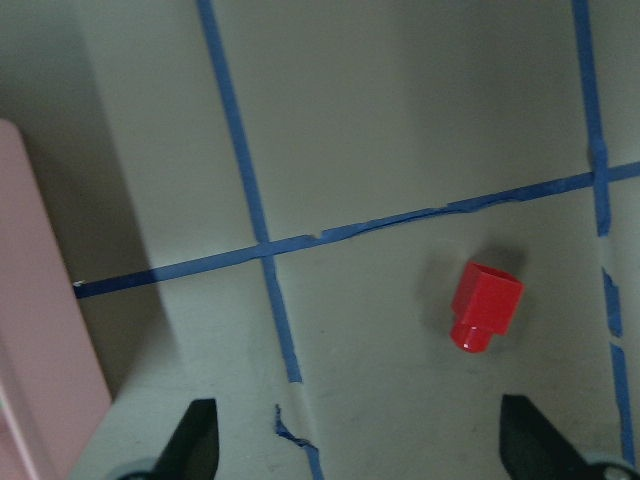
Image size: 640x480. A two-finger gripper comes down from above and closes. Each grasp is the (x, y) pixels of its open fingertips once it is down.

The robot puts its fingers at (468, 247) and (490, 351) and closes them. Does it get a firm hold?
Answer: Yes

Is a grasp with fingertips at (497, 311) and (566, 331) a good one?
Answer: No

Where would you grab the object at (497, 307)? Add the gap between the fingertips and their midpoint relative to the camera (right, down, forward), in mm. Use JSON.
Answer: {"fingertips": [[429, 298], [525, 307]], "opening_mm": 68, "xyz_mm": [109, 44, 327]}

